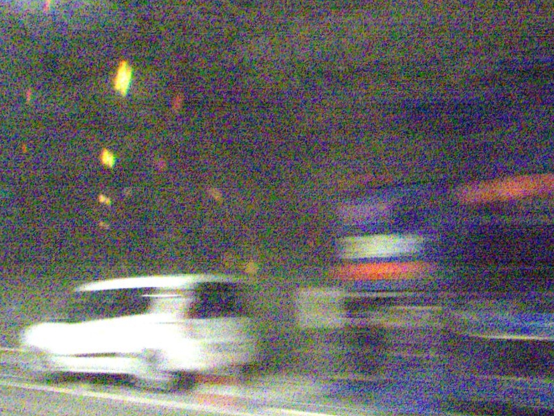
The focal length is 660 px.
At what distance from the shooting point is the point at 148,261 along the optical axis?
16837 millimetres

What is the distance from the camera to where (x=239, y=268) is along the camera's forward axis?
1477 cm

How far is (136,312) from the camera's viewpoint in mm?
11124

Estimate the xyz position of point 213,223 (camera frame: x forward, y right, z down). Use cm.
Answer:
(1510, -134, 34)

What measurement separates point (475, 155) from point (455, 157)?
0.28 meters

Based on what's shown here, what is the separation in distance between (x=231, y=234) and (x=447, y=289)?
7.12 metres

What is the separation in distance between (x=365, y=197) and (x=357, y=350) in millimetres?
2084

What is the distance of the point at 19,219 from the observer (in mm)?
20121

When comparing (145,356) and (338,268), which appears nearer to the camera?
(145,356)

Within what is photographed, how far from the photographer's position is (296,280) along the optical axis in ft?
44.6

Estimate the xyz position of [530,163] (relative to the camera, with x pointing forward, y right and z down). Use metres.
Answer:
(8.16, 3.24, -0.58)

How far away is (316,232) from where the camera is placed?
13171mm

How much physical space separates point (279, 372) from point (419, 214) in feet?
17.9

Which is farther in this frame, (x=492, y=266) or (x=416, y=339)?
(x=492, y=266)

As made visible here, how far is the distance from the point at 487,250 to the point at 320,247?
4.37 meters

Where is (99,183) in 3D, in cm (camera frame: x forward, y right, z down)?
(1702, -411, -51)

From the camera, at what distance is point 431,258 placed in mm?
8256

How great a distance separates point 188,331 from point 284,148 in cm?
397

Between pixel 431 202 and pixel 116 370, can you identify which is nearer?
pixel 431 202

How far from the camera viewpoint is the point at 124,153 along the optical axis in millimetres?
15820

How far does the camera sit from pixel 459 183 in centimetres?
870

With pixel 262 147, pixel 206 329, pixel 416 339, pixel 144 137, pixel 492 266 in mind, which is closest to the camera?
pixel 416 339

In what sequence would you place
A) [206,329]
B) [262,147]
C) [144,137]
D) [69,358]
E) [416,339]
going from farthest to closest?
[144,137]
[262,147]
[69,358]
[206,329]
[416,339]
